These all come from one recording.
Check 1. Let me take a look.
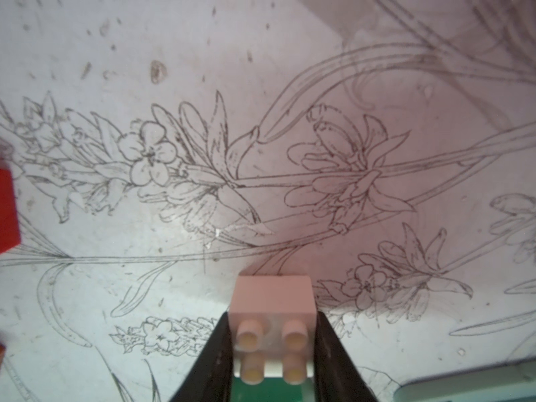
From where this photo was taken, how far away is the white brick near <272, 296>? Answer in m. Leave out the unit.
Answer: 0.088
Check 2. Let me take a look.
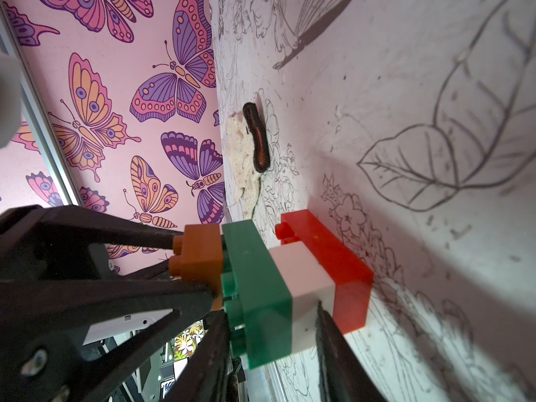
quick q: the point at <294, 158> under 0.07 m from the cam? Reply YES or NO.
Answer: NO.
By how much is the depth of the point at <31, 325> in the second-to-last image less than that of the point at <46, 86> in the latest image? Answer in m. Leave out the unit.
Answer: 0.370
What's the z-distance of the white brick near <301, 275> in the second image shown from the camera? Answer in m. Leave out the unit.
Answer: 0.098
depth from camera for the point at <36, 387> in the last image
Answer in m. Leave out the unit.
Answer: 0.085
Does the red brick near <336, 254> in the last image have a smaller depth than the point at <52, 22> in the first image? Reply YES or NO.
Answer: NO.
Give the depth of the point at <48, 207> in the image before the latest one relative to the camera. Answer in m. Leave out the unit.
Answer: 0.093
